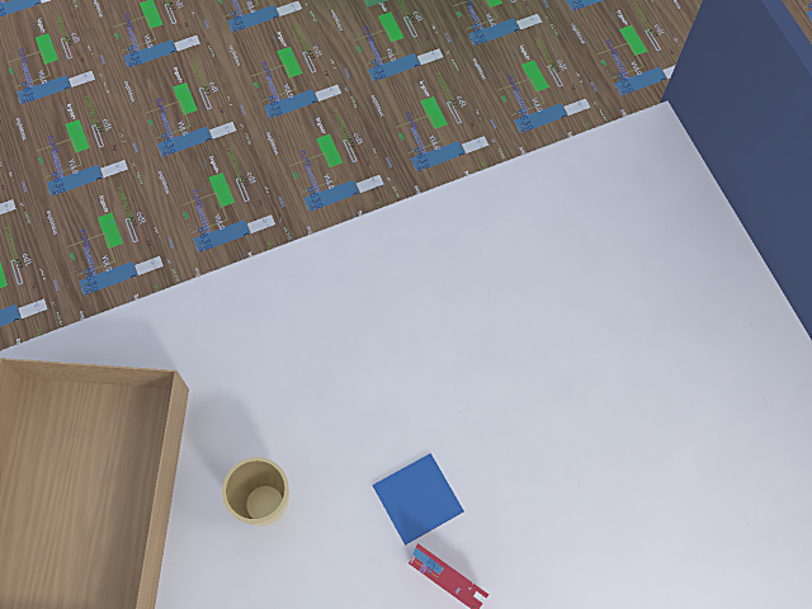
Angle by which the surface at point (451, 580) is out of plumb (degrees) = 18 deg
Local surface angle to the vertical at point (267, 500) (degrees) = 90 deg
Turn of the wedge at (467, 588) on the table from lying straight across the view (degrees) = 35 deg
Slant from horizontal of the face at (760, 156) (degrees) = 90 deg
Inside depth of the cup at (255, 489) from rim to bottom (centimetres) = 8.0 cm
